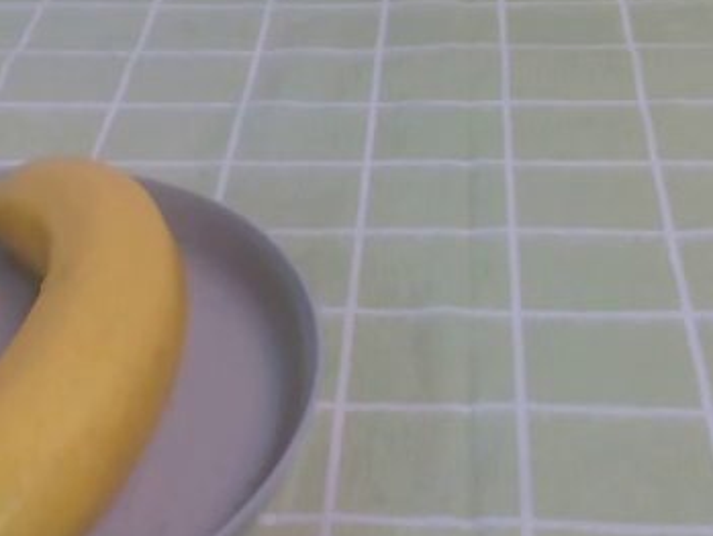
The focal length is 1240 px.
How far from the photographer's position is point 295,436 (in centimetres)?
31.6

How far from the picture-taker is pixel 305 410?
322 millimetres

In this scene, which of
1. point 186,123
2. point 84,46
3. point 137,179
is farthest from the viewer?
point 84,46

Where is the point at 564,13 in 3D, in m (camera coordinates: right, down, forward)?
(0.087, -0.107, 0.529)

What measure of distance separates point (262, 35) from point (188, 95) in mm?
54

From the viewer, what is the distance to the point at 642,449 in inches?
12.74

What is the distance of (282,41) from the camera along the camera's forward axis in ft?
1.71

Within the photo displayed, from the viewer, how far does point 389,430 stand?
0.33m

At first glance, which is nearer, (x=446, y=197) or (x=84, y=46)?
(x=446, y=197)

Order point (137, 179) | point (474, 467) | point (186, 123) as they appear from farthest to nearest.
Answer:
point (186, 123) > point (137, 179) > point (474, 467)

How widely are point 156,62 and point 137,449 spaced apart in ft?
0.80

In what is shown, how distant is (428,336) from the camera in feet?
1.19

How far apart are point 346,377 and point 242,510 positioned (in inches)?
2.57

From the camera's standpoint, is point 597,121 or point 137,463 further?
point 597,121

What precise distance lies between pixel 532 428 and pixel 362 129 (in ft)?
0.55

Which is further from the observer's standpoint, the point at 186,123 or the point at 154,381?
the point at 186,123

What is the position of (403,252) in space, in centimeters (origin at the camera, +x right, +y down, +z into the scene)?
(1.5, -0.5, 39.8)

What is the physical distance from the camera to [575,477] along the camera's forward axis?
31.6cm

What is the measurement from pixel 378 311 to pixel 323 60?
16.4 cm

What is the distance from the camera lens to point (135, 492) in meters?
0.32

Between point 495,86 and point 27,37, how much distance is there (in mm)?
201

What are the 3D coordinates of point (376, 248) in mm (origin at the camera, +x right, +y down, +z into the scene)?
(7, -6, 401)

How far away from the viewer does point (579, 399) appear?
340 millimetres
